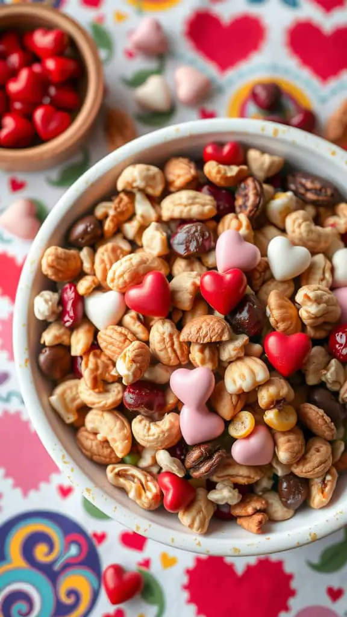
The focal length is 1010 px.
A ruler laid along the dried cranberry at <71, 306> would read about 2 cm.
